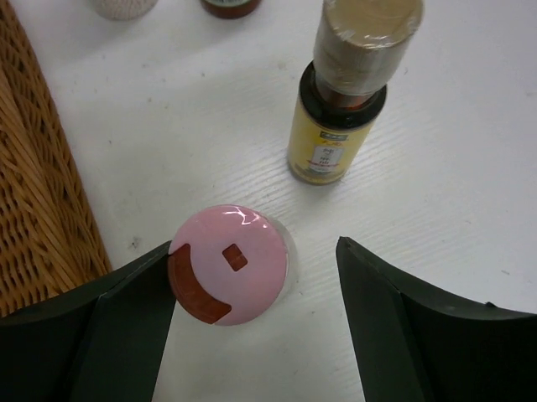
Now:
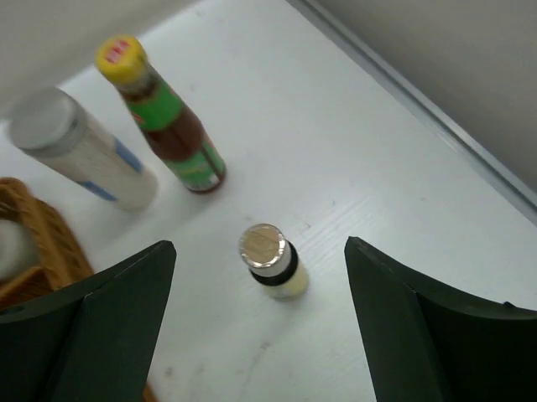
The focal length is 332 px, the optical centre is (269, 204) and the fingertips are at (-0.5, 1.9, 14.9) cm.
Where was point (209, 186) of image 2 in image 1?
[234, 3]
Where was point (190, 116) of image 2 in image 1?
out of view
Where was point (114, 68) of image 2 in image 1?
out of view
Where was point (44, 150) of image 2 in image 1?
out of view
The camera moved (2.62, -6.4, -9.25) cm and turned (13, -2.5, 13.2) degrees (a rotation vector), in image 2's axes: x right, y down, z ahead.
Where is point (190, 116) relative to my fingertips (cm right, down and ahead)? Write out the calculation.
Match in image 1: out of view, so can't triangulate
Depth by eye ≈ 28.3 cm
Right of the camera = (x - centre x) · depth / focal length = (190 - 269) · 28.3 / 332 = -6.7 cm
Down from the camera = (y - centre y) · depth / focal length = (116 - 204) · 28.3 / 332 = -7.5 cm
From the fingertips = (right, down, depth) - fingertips = (-6.7, -7.5, 28.3) - (-0.5, 1.9, 14.9) = (-6.2, -9.4, 13.4) cm
Between the fingers? no
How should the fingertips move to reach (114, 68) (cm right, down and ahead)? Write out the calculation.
Match in image 1: out of view, so can't triangulate
Depth by eye ≈ 21.2 cm
Right of the camera ≈ -10.1 cm
Down from the camera ≈ -8.8 cm
From the fingertips = (right, down, depth) - fingertips = (-10.1, -8.8, 21.2) - (-0.5, 1.9, 14.9) = (-9.6, -10.7, 6.3) cm
Between the fingers? no
